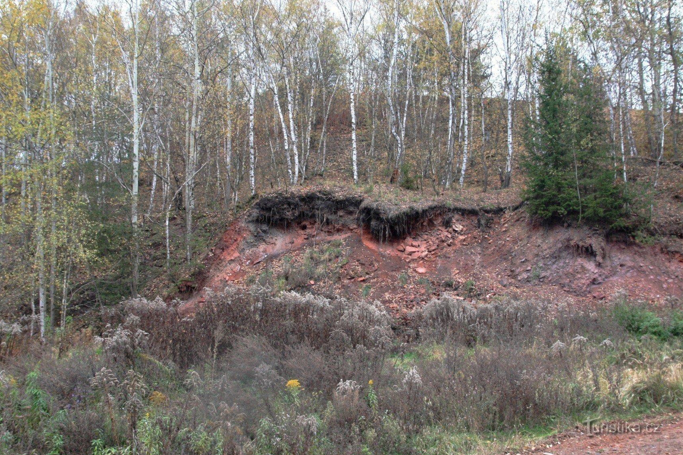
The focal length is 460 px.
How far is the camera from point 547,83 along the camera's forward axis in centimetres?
1421

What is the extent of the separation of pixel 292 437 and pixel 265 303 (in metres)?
5.01

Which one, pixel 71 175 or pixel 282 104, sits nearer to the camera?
pixel 71 175

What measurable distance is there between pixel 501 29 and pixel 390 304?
565 inches

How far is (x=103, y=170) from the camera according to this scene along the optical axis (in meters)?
18.3

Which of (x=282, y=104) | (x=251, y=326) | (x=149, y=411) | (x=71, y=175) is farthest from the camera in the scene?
(x=282, y=104)

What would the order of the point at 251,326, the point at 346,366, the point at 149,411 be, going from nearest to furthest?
1. the point at 149,411
2. the point at 346,366
3. the point at 251,326

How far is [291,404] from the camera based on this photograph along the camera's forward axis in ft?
19.1

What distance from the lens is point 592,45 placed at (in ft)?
58.3

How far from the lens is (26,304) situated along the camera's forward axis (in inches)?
588

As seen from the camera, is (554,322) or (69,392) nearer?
(69,392)

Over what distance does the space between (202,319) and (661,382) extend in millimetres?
7678

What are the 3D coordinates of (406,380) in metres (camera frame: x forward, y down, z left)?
(6.16, 2.03, -0.86)

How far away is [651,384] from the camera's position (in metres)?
6.30

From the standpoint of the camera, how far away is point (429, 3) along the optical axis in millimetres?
20822

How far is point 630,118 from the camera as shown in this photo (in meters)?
19.1

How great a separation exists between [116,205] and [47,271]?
3.95 m

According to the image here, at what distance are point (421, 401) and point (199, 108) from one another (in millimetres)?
16177

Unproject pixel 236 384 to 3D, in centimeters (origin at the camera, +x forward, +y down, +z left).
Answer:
(651, 221, 149)

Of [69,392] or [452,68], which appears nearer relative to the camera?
[69,392]

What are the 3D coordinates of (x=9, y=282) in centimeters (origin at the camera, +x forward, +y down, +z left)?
(934, 113, 681)

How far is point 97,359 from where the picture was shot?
22.3ft

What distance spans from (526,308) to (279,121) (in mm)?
22286
